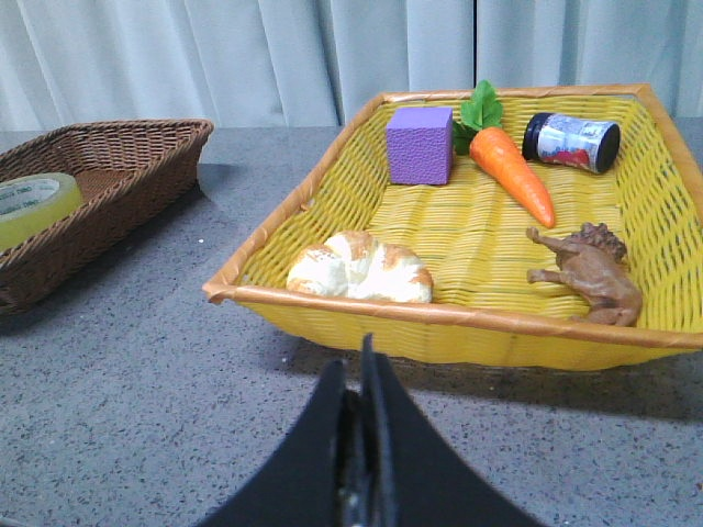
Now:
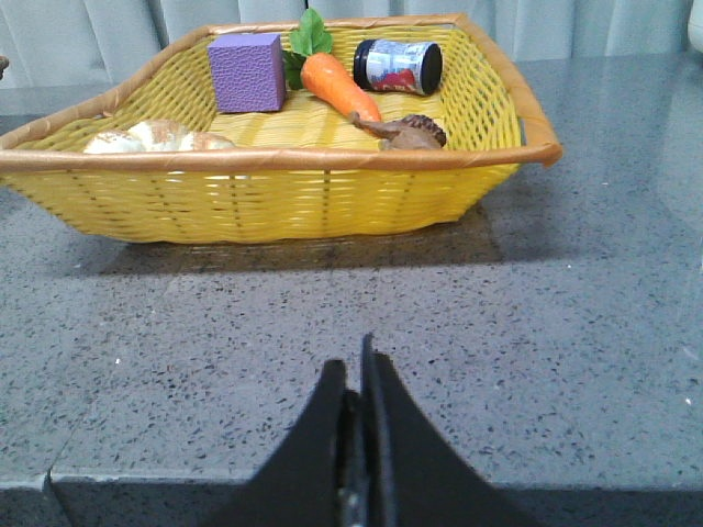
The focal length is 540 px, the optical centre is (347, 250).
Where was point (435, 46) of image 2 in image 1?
[615, 127]
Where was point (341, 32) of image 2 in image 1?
[512, 101]
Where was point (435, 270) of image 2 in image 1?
[614, 421]
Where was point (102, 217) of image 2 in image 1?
[310, 332]
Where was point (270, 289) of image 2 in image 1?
[451, 417]
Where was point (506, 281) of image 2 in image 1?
[690, 449]
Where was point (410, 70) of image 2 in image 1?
[585, 151]
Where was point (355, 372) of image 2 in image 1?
on the gripper
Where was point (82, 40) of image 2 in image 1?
[265, 88]
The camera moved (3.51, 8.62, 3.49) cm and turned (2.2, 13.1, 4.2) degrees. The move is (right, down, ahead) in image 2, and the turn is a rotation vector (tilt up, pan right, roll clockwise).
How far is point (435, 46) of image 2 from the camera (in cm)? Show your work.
Same point in image 1: (615, 127)
Lens distortion: small
Without the rotation = (615, 127) rotated by (-2.2, -13.1, -4.2) degrees = (465, 144)
Parallax in y = 144 - 46 = 98 px
Pixels from centre = 144 - 250 = -106 px
Depth = (focal length * move down - pixels from centre * move ahead) / parallax = (540 * 8.62 - (-106) * 3.49) / 98 = (4654.8 - (-369.94)) / 98 = 5024.74 / 98 = 51.3 cm
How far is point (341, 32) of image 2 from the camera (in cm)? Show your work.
Same point in image 1: (512, 101)
Lens distortion: small
Without the rotation = (512, 101) rotated by (-2.2, -13.1, -4.2) degrees = (373, 122)
Parallax in y = 122 - 32 = 90 px
Pixels from centre = 122 - 250 = -128 px
Depth = (focal length * move down - pixels from centre * move ahead) / parallax = (540 * 8.62 - (-128) * 3.49) / 90 = (4654.8 - (-446.72)) / 90 = 5101.52 / 90 = 56.7 cm
